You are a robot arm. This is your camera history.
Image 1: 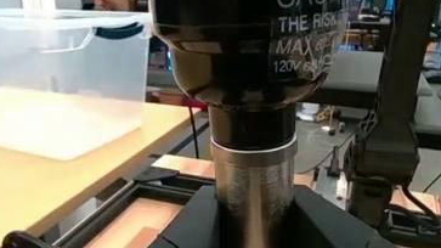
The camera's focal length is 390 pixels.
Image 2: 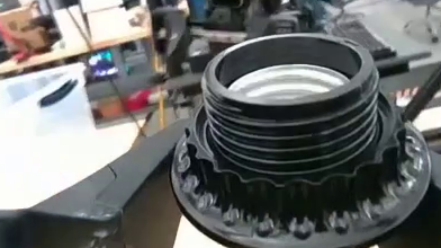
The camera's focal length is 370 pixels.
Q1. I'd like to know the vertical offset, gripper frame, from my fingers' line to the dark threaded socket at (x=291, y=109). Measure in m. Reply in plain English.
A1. Around 0.024 meters up, I think.

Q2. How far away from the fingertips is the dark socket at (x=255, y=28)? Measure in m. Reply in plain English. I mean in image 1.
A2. About 0.054 meters from the dark socket at (x=255, y=28).

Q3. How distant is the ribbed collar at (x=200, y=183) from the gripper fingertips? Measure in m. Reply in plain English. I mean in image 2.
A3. approx 0.036 meters

